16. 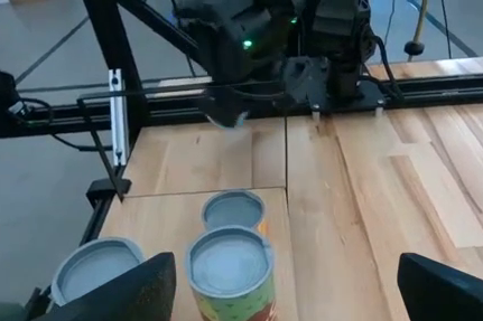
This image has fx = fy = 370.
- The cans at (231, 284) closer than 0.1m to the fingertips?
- no
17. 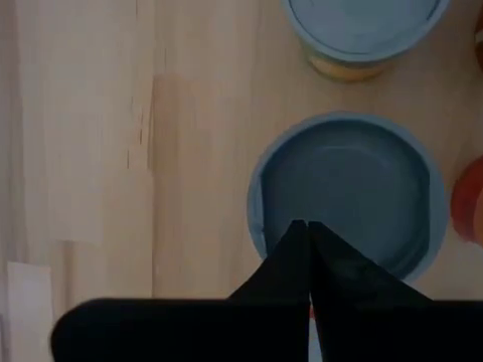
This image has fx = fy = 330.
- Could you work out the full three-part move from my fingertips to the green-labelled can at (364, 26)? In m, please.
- Head 0.023m to the right, 0.071m up and 0.049m forward.
